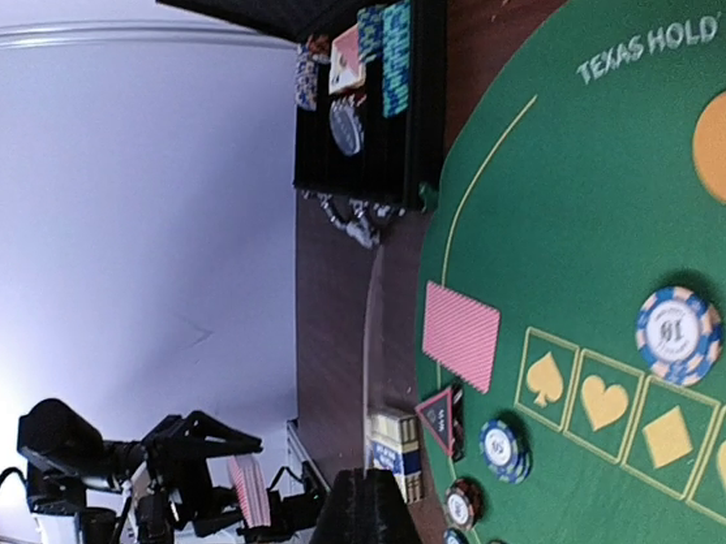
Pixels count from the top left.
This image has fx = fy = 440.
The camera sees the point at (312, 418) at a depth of 70.3 cm.
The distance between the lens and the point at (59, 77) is 54.1 cm.
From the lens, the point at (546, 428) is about 25.3 cm away.
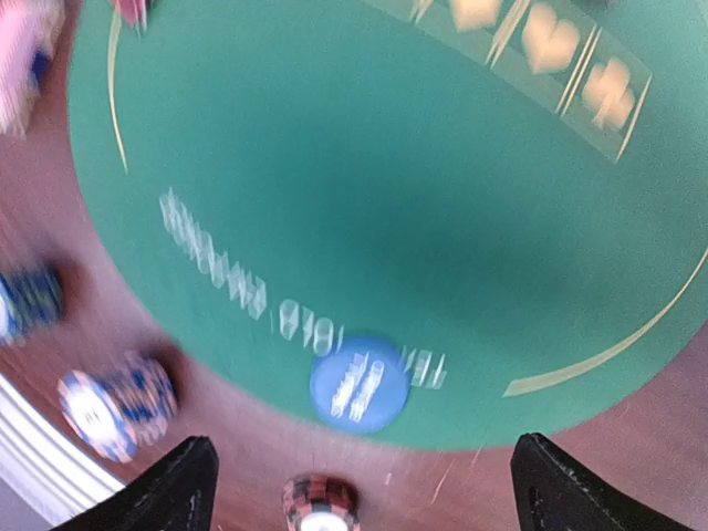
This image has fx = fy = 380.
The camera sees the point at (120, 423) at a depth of 13.4 cm.
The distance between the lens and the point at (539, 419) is 17.5 cm.
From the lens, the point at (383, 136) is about 15.9 cm away.
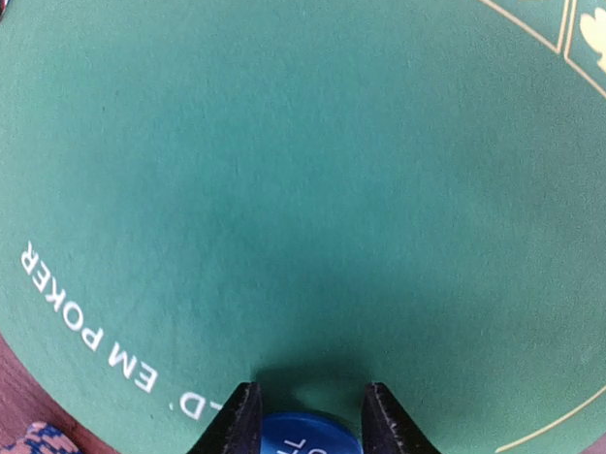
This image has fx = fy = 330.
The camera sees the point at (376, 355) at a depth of 9.2 cm.
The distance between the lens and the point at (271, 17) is 8.5 cm.
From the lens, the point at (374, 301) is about 9.1 cm away.
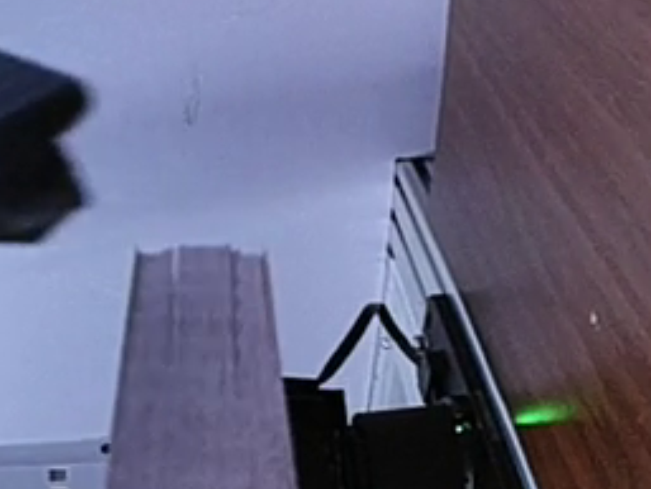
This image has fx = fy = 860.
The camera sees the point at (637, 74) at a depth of 27.0 cm.
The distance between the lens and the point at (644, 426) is 27.9 cm.
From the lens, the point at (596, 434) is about 31.7 cm away.
